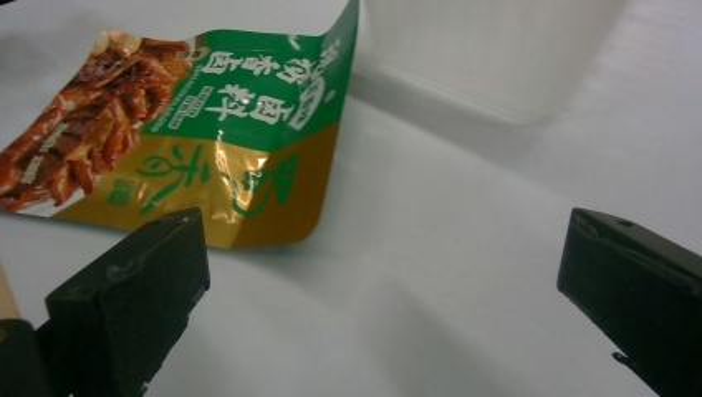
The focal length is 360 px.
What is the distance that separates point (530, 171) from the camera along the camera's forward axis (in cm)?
18.3

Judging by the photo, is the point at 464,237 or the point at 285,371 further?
the point at 464,237

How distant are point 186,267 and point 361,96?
177 mm

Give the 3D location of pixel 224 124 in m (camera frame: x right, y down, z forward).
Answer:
(-0.071, -0.042, 0.202)

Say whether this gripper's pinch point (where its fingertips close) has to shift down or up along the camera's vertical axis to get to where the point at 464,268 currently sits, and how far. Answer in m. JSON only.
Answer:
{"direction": "down", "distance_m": 0.022}

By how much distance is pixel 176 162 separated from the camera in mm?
194

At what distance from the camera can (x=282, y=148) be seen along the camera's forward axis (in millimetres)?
189

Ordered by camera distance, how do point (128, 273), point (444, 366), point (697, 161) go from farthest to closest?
1. point (697, 161)
2. point (444, 366)
3. point (128, 273)

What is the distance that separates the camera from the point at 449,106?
0.709ft

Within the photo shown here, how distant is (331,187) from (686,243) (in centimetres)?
16.0

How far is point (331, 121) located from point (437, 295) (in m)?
0.090

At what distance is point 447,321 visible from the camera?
14.4 centimetres

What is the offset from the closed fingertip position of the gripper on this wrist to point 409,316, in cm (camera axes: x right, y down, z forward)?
(1.6, 4.0, 3.4)

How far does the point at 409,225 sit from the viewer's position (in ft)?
0.562

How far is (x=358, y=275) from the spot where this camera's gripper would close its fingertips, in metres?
0.053

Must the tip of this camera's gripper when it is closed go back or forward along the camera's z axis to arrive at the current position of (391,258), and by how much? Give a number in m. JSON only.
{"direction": "forward", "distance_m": 0.050}

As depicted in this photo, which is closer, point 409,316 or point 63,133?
point 409,316

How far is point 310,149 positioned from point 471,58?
0.101 m

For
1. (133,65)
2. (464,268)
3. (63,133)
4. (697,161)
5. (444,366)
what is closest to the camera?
(444,366)

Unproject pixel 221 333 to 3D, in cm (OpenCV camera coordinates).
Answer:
(-5.4, 5.6, 15.0)

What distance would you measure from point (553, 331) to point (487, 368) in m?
0.031

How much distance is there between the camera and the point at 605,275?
7.5 cm

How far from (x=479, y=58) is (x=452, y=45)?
16 mm

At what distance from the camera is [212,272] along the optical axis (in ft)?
0.545

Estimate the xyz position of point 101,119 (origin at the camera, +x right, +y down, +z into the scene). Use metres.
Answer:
(-0.152, -0.049, 0.219)

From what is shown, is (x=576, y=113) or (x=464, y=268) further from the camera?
(x=576, y=113)

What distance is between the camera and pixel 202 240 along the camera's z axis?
86mm
